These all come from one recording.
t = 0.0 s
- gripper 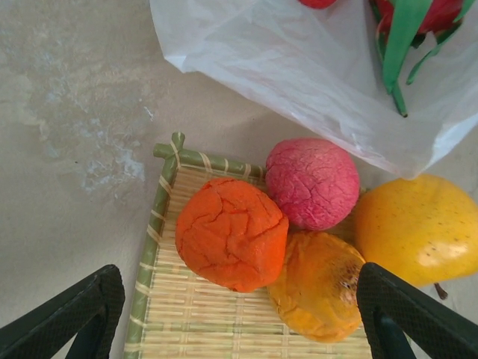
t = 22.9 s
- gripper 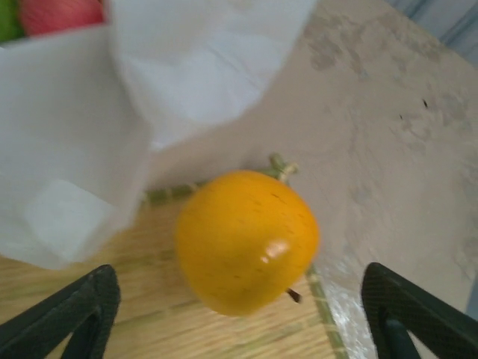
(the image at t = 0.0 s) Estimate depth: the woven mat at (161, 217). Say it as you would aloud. nineteen centimetres
